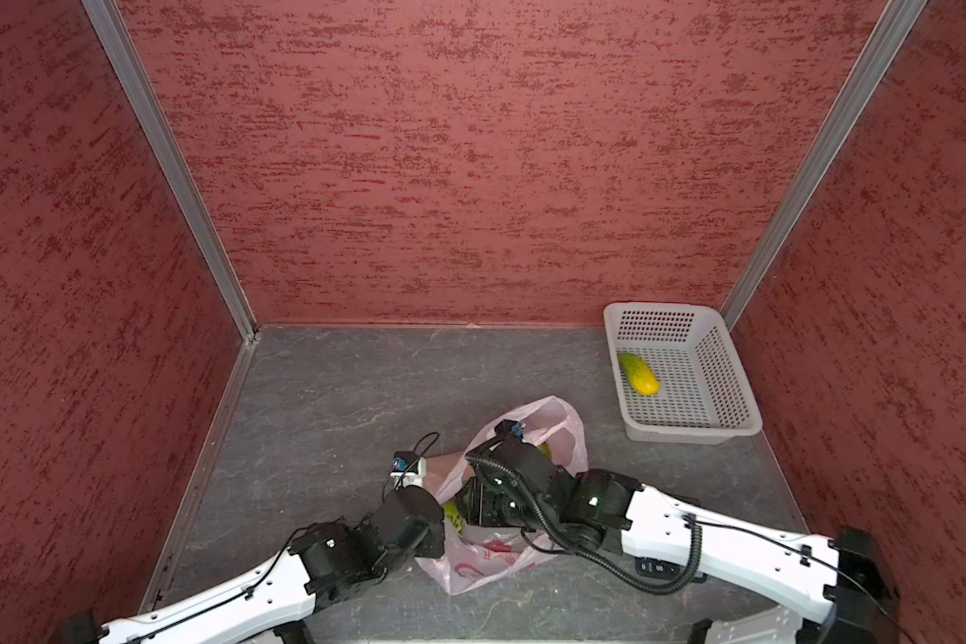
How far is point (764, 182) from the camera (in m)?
0.984
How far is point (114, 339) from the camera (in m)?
0.797
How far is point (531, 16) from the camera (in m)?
0.755
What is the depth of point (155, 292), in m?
0.900
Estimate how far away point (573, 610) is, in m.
0.825
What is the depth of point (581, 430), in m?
0.798
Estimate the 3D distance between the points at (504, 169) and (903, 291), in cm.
68.1
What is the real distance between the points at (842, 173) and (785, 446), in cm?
53.7
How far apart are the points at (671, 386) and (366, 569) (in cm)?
83.4
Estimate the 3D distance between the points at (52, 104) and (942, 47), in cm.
125.6
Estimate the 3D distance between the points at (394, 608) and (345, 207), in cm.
76.7
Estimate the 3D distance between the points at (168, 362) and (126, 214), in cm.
26.8
